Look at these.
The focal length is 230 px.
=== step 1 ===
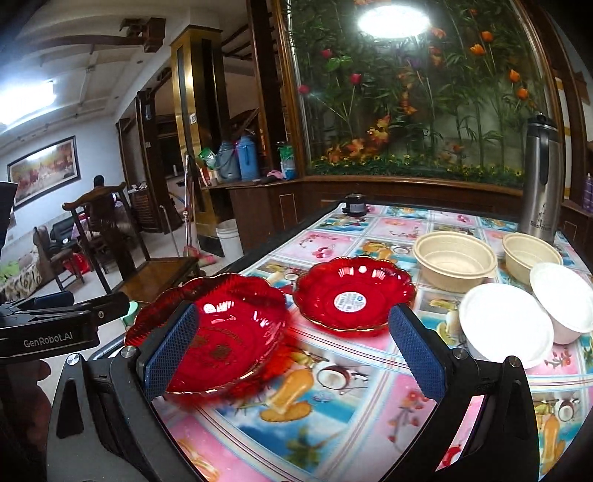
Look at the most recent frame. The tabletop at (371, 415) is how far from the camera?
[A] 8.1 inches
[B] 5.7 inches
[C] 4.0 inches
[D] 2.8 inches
B
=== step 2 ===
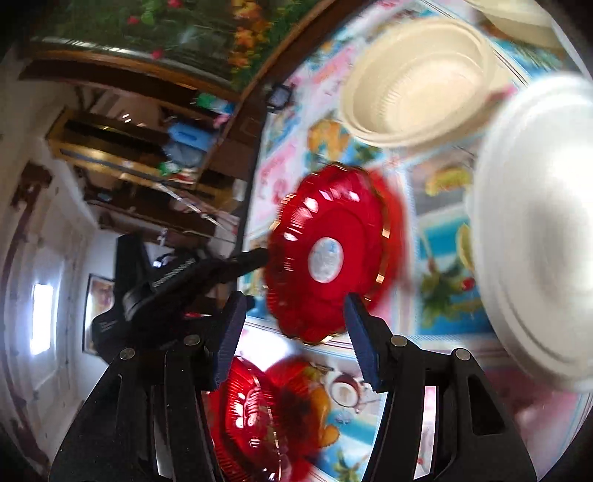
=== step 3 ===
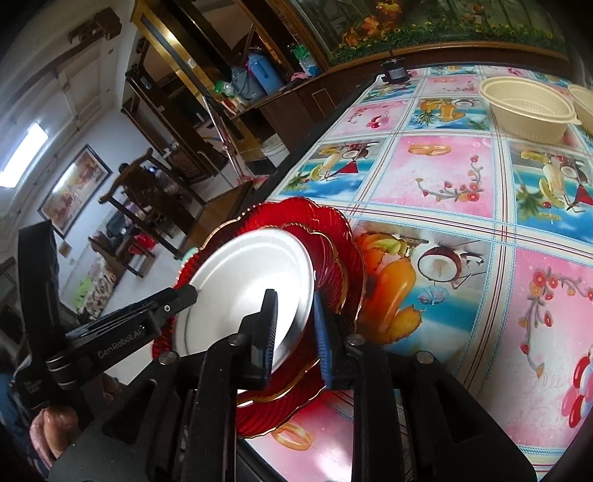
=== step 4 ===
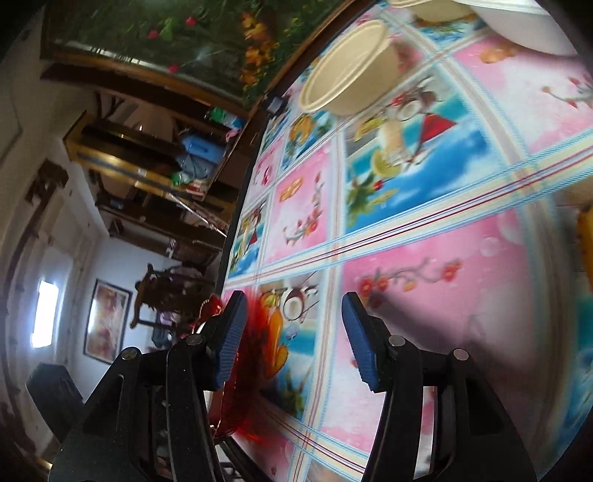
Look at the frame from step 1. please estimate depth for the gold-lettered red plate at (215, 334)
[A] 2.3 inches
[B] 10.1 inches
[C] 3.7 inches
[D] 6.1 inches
B
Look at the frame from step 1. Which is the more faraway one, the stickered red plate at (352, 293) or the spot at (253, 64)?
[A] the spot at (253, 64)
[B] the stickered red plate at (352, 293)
A
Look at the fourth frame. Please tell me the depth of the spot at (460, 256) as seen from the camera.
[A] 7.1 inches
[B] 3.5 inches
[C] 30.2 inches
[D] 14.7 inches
B
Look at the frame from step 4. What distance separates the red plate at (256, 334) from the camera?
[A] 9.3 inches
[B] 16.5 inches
A
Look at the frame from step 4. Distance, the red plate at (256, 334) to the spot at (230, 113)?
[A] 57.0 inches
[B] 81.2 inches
A
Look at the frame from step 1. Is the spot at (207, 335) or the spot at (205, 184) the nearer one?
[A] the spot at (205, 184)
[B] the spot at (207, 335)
B
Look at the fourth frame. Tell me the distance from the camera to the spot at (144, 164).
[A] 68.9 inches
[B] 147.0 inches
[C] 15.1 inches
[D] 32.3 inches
A
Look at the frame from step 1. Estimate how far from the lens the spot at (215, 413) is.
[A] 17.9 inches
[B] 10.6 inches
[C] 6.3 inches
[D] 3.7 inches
C
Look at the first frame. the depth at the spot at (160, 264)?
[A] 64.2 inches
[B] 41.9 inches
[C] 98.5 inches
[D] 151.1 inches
B
